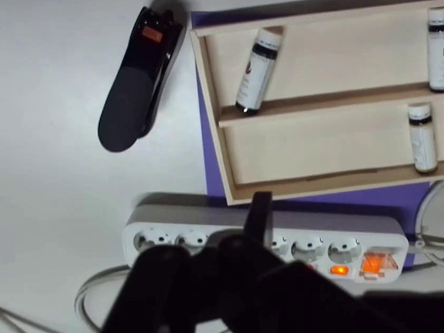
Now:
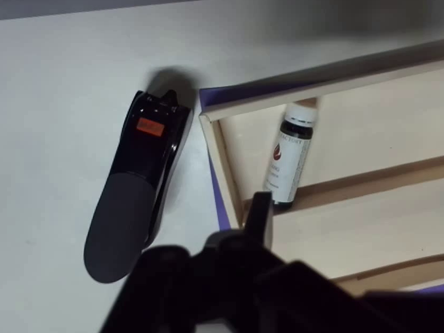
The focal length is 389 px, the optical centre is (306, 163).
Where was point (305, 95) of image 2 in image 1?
[274, 23]
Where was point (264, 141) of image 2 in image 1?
[240, 58]
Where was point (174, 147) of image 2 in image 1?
[169, 55]
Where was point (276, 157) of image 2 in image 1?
[247, 72]
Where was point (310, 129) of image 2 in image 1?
[275, 51]
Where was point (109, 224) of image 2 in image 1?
[118, 105]
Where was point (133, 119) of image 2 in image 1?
[139, 29]
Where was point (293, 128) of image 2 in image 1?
[261, 49]
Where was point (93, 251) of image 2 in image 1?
[104, 127]
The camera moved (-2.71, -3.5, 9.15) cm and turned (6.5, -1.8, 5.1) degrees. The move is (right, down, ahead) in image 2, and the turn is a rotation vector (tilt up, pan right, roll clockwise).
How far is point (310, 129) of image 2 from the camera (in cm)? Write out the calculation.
In image 1: (275, 51)
Lens distortion: small
Corrected for the turn = (275, 51) rotated by (-6.5, 1.8, -5.1) degrees = (280, 100)
Parallax in x = 280 - 310 = -30 px
Pixels from centre = 280 - 306 = -26 px
Depth = (focal length * move right - pixels from centre * move ahead) / parallax = (389 * (-2.71) - (-26) * 9.15) / (-30) = (-1054.19 - (-237.9)) / (-30) = -816.29 / (-30) = 27.2 cm
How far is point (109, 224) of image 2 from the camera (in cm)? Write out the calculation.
In image 1: (118, 105)
Lens distortion: small
Corrected for the turn = (118, 105) rotated by (-6.5, 1.8, -5.1) degrees = (132, 166)
Parallax in y = 166 - 224 = -58 px
Pixels from centre = 166 - 163 = 3 px
Depth = (focal length * move down - pixels from centre * move ahead) / parallax = (389 * (-3.5) - 3 * 9.15) / (-58) = (-1361.5 - 27.45) / (-58) = -1388.95 / (-58) = 23.9 cm
